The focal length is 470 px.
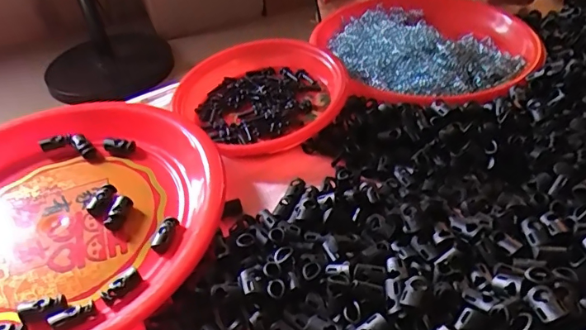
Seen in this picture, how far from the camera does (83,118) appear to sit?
43.5 cm

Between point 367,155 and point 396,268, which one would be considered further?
point 367,155

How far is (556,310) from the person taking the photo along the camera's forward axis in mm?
244

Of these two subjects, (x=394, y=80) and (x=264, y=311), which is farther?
(x=394, y=80)

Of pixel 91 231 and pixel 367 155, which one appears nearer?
pixel 91 231

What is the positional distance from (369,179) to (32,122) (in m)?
0.311

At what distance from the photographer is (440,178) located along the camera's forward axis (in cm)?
36.1

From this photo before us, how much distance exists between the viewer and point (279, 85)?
0.455 m

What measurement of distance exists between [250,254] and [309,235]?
0.138 ft

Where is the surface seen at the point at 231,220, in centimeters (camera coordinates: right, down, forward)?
(-4.6, 4.1, 34.9)

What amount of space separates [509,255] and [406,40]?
247mm

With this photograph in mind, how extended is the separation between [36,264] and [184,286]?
122mm

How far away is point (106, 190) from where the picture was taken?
1.218 ft

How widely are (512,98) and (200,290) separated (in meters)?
0.290

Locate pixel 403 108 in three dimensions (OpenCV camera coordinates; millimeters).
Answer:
(93, -47, 398)

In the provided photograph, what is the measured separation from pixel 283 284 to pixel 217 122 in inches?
7.90

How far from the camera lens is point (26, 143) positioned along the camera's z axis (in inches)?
16.83

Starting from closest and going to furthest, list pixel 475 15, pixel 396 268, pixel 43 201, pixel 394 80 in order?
pixel 396 268, pixel 43 201, pixel 394 80, pixel 475 15

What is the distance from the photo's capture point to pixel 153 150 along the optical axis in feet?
1.364

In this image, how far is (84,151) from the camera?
416 millimetres

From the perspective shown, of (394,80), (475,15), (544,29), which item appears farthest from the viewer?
(475,15)

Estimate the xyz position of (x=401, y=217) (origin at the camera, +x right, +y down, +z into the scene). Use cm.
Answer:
(7.2, 3.5, 31.6)

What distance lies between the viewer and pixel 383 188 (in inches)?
14.18
